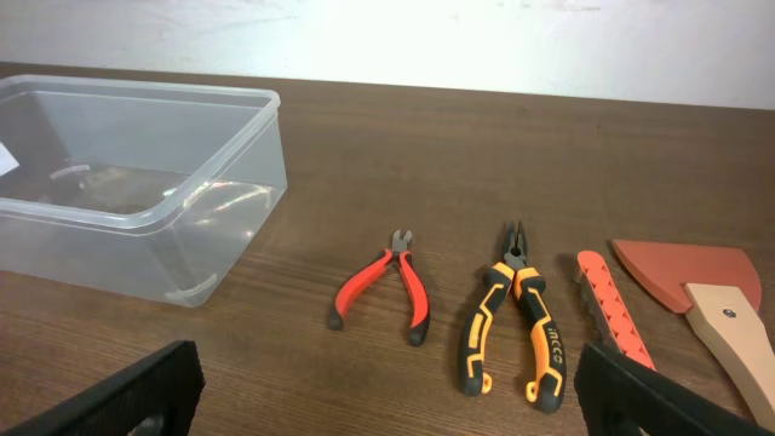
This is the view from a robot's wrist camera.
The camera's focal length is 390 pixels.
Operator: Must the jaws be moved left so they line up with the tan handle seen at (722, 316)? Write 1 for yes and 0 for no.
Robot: 0
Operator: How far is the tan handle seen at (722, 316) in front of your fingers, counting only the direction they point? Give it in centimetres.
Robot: 13.4 centimetres
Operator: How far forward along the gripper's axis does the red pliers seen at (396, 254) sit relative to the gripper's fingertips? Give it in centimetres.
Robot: 20.8 centimetres
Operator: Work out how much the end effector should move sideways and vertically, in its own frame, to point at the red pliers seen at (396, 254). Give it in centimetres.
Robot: 0.9 centimetres to the right; 9.1 centimetres down
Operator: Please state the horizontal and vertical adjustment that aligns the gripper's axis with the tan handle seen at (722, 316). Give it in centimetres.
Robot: 22.1 centimetres to the right; 9.4 centimetres down
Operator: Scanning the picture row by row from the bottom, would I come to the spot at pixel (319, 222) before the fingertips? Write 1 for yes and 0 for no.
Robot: 0
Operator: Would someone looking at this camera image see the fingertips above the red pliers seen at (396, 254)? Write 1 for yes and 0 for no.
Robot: 0
